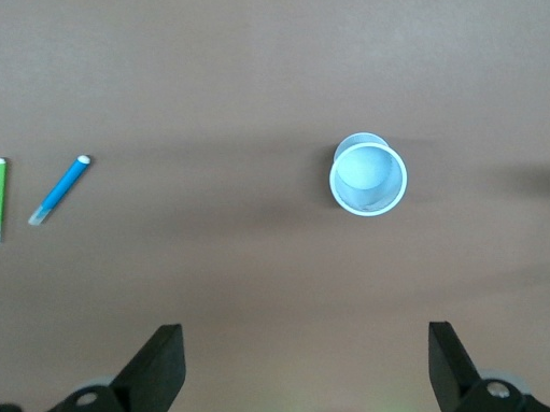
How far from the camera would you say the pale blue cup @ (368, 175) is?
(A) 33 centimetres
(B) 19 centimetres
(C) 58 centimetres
C
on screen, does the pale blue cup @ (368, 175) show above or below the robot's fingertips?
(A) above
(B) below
A
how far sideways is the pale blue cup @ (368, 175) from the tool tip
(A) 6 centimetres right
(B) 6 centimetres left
A
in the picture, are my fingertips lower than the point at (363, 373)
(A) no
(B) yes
A
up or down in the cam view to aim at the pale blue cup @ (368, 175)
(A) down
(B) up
B
